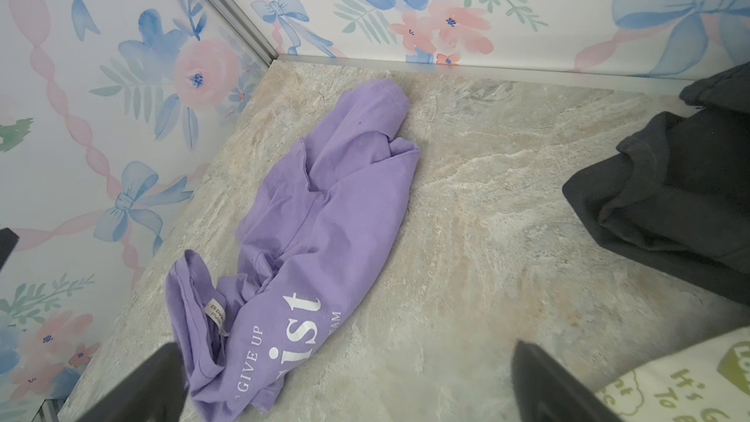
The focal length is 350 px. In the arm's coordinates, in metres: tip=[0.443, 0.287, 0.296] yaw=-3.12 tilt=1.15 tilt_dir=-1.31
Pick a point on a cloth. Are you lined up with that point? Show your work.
Cloth: pixel (308, 240)
Spot straight below the gripper: (498, 403)
Offset right in the image ≈ -0.183 m
Offset up in the image ≈ 0.167 m
Image right, in the arm's axes = (cos(yaw), sin(yaw)) = (cos(-3.12), sin(-3.12)) = (-1.000, -0.022)
Image up, in the arm's axes = (-sin(yaw), cos(yaw)) = (0.022, -1.000)
Move = offset right · image right + offset up · image up = -0.183 · (-1.000, -0.022) + 0.167 · (0.022, -1.000) = (0.187, -0.163) m
New position = tip + move = (0.443, 0.287) + (0.187, -0.163) = (0.630, 0.124) m
Length of the move = √(0.187² + (-0.163)²) = 0.248 m
Lined up (within 0.02 m)? 0.248 ≥ 0.02, so no
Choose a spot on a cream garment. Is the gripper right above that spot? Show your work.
Cream garment: pixel (737, 402)
Spot straight below the gripper: (498, 403)
Offset right in the image ≈ 0.143 m
Offset up in the image ≈ -0.004 m
Image right, in the arm's axes = (cos(yaw), sin(yaw)) = (cos(-3.12), sin(-3.12)) = (-1.000, -0.022)
Image up, in the arm's axes = (-sin(yaw), cos(yaw)) = (0.022, -1.000)
Move = offset right · image right + offset up · image up = 0.143 · (-1.000, -0.022) + (-0.004) · (0.022, -1.000) = (-0.143, 0.001) m
New position = tip + move = (0.443, 0.287) + (-0.143, 0.001) = (0.300, 0.288) m
Length of the move = √((-0.143)² + 0.001²) = 0.143 m
Lined up (within 0.02 m)? 0.143 ≥ 0.02, so no
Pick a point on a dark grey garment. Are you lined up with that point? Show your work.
Dark grey garment: pixel (748, 186)
Spot straight below the gripper: (498, 403)
Offset right in the image ≈ 0.196 m
Offset up in the image ≈ 0.106 m
Image right, in the arm's axes = (cos(yaw), sin(yaw)) = (cos(-3.12), sin(-3.12)) = (-1.000, -0.022)
Image up, in the arm's axes = (-sin(yaw), cos(yaw)) = (0.022, -1.000)
Move = offset right · image right + offset up · image up = 0.196 · (-1.000, -0.022) + 0.106 · (0.022, -1.000) = (-0.194, -0.110) m
New position = tip + move = (0.443, 0.287) + (-0.194, -0.110) = (0.249, 0.177) m
Length of the move = √((-0.194)² + (-0.110)²) = 0.223 m
Lined up (within 0.02 m)? 0.223 ≥ 0.02, so no
